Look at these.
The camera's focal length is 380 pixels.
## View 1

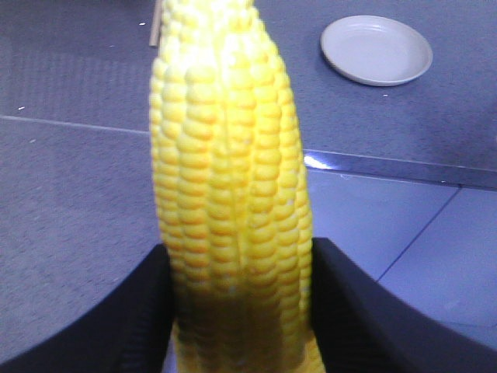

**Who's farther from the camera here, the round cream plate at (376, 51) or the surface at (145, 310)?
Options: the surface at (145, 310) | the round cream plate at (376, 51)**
the round cream plate at (376, 51)

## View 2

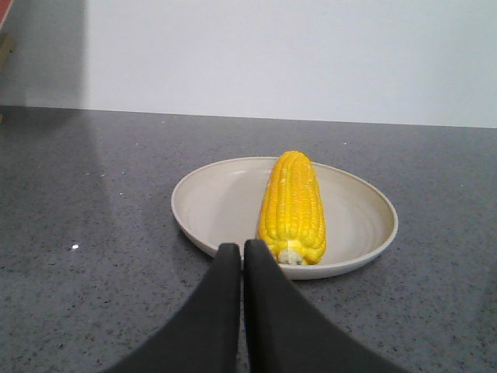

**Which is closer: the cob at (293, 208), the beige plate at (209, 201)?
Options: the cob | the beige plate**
the cob

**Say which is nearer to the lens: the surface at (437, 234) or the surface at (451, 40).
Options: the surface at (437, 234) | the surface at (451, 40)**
the surface at (437, 234)

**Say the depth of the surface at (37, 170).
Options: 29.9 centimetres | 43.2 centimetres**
43.2 centimetres

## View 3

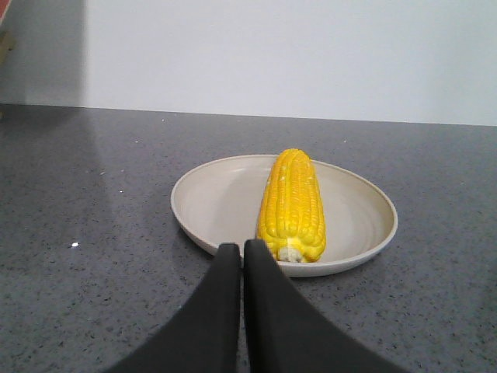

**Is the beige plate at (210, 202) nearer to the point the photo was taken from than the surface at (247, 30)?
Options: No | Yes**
Yes

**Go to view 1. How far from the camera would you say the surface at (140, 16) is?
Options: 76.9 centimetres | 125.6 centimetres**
76.9 centimetres

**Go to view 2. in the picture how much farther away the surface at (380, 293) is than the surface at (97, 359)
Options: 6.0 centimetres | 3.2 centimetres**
6.0 centimetres

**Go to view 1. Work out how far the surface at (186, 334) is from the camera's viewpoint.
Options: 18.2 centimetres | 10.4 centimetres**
10.4 centimetres

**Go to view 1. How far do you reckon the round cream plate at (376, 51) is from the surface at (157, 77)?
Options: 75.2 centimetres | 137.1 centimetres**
75.2 centimetres

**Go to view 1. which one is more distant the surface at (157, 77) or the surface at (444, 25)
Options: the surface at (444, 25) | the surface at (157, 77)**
the surface at (444, 25)

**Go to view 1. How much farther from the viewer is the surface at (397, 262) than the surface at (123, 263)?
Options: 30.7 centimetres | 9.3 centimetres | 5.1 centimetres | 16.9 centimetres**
30.7 centimetres

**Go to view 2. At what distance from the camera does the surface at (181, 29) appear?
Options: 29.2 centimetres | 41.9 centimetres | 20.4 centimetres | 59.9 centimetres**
59.9 centimetres

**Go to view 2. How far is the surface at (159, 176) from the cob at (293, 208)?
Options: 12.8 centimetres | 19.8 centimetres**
19.8 centimetres

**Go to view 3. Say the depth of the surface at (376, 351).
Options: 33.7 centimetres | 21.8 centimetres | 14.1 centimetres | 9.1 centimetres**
21.8 centimetres

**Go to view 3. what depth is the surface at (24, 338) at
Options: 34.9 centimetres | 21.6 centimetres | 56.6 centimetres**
21.6 centimetres

